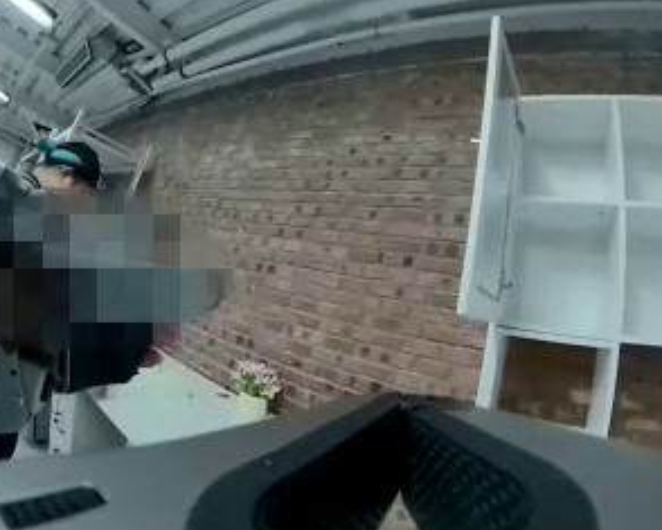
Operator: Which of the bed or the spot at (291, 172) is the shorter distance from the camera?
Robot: This image doesn't seem to have a bed in it.
